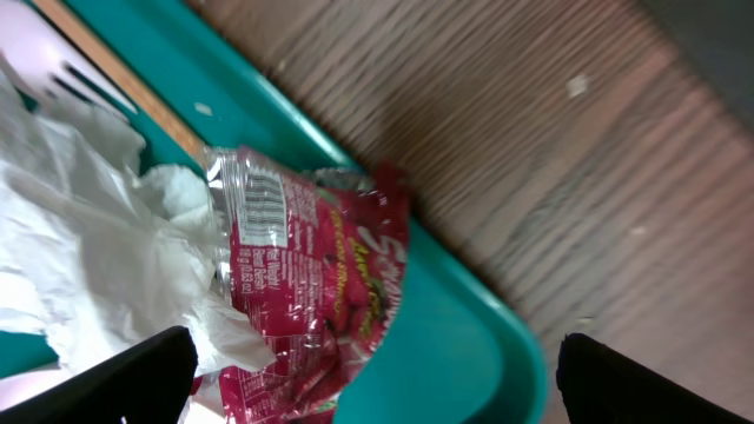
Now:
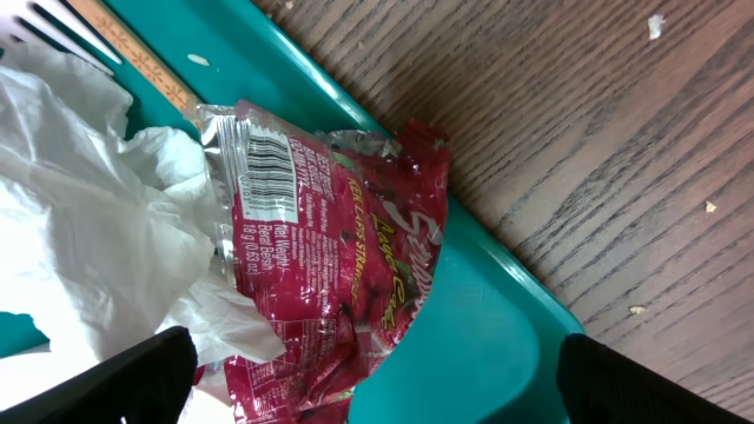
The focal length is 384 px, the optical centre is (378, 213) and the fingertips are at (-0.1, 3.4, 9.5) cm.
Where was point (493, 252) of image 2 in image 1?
[457, 272]
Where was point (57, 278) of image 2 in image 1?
[85, 293]
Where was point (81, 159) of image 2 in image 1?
[104, 194]
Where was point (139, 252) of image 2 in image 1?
[149, 273]
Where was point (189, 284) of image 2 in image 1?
[191, 300]
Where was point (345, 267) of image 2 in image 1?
[328, 285]
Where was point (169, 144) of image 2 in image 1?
[175, 179]
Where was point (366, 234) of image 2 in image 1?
[346, 256]
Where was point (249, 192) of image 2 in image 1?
[245, 221]
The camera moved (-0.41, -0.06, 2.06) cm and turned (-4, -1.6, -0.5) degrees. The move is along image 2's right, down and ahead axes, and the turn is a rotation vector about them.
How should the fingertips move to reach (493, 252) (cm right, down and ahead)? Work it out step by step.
Match in image 1: (457, 272)
Lens distortion: small
Corrected for the turn = (457, 272) rotated by (4, 1.6, 0.5) degrees = (467, 246)
Parallax in x = 467 - 493 = -26 px
Pixels from centre = 467 - 378 = 89 px
Depth = (focal length * move right - pixels from centre * move ahead) / parallax = (384 * (-0.41) - 89 * 2.06) / (-26) = (-157.44 - 183.34) / (-26) = -340.78 / (-26) = 13.1 cm
Right of the camera = (x - centre x) * depth / focal length = (493 - 378) * 13.1 / 384 = 3.9 cm
Down from the camera = (y - centre y) * depth / focal length = (252 - 213) * 13.1 / 384 = 1.3 cm
Offset = (right, down, depth) - fingertips = (3.9, 1.3, 13.1) - (-0.1, 3.4, 9.5) = (4.0, -2.1, 3.6) cm
Between the fingers? no
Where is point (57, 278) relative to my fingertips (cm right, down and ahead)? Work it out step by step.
Match in image 1: (85, 293)
Lens distortion: small
Corrected for the turn = (85, 293) rotated by (4, 1.6, 0.5) degrees = (104, 262)
Parallax in x = 104 - 57 = 47 px
Pixels from centre = 104 - 378 = -274 px
Depth = (focal length * move right - pixels from centre * move ahead) / parallax = (384 * (-0.41) - (-274) * 2.06) / 47 = (-157.44 - (-564.44)) / 47 = 407 / 47 = 8.7 cm
Right of the camera ~ -7.4 cm
Down from the camera ~ 1.5 cm
Offset = (right, down, depth) - fingertips = (-7.4, 1.5, 8.7) - (-0.1, 3.4, 9.5) = (-7.3, -1.9, -0.8) cm
Between the fingers? no
